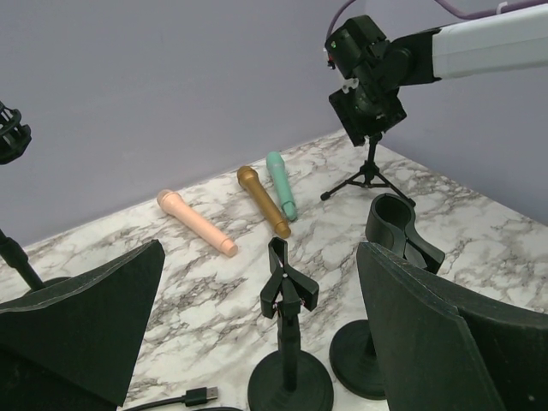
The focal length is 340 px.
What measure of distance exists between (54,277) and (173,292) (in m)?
0.23

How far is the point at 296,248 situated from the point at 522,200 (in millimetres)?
513

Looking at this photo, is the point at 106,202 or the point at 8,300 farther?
the point at 106,202

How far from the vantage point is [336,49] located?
476 mm

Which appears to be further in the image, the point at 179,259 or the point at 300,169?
the point at 300,169

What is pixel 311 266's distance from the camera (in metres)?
0.60

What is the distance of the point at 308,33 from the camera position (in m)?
0.81

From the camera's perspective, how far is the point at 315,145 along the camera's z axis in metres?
0.96

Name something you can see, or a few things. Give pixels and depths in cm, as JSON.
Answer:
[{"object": "empty clip stand", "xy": [289, 351], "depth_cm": 35.4}]

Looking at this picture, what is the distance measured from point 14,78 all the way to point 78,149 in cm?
14.9

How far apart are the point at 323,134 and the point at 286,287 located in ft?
2.58

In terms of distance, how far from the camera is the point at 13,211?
63.1 cm

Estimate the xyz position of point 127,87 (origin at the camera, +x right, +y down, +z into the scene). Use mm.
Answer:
(-285, -233, 637)

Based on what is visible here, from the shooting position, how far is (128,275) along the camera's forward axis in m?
0.12

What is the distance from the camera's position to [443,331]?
0.249 ft

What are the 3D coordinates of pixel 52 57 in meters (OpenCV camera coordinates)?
(-0.371, -0.251, 0.549)

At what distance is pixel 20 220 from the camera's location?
64.6cm
